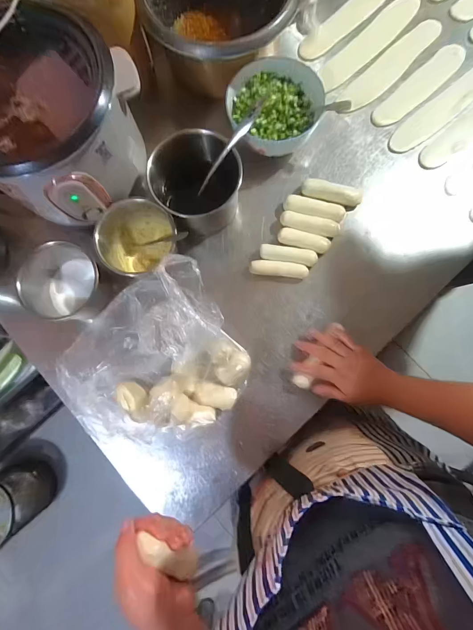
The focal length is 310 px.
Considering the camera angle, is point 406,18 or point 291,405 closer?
point 291,405

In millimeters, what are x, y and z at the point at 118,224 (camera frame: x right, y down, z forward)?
(-219, -167, 571)

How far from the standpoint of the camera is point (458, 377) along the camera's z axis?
5.476 feet

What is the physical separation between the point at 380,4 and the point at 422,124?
0.993 feet

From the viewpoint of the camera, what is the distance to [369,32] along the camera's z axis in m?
0.664

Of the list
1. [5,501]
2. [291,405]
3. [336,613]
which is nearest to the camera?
[336,613]

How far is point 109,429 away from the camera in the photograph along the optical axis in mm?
499

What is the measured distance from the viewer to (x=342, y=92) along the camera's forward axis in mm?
643

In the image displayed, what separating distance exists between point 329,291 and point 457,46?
23.19 inches

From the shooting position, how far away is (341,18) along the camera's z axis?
65.5 cm

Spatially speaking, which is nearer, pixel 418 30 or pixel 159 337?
pixel 159 337

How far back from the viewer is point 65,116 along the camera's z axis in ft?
1.433

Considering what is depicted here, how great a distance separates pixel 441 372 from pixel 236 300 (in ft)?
5.166

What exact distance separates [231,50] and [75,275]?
49.9 cm

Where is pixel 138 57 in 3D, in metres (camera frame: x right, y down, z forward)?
(-0.197, -0.517, 0.618)

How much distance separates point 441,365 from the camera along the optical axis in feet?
5.546

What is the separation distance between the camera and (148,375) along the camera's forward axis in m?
0.543

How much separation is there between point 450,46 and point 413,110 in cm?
18.1

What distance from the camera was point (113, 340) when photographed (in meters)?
0.560

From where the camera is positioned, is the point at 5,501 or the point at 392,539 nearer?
the point at 392,539

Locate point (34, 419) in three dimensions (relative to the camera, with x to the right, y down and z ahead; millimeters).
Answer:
(-762, 394, 1164)

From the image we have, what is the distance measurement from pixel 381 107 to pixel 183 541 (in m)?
0.786

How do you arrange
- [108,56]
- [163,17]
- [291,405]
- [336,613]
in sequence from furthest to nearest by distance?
[163,17], [291,405], [108,56], [336,613]
